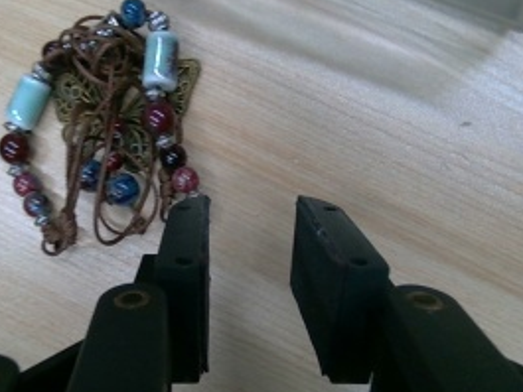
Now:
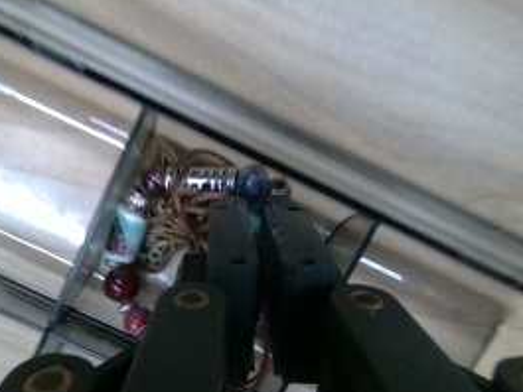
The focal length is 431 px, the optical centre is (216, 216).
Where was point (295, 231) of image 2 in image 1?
on the gripper
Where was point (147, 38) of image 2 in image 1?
out of view
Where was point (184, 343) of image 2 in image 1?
on the gripper
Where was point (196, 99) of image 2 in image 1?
out of view
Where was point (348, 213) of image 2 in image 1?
out of view
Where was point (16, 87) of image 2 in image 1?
out of view
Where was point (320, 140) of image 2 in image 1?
out of view
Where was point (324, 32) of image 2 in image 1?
out of view
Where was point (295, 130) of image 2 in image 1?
out of view
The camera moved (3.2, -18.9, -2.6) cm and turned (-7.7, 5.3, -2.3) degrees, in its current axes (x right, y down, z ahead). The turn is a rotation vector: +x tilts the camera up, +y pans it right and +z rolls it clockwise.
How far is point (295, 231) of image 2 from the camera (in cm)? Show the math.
Same point in image 1: it moves with the camera, so can't triangulate
Depth by eye ~ 8.7 cm
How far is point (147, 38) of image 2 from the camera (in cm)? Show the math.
Same point in image 1: out of view, so can't triangulate
Depth by eye ~ 11.7 cm
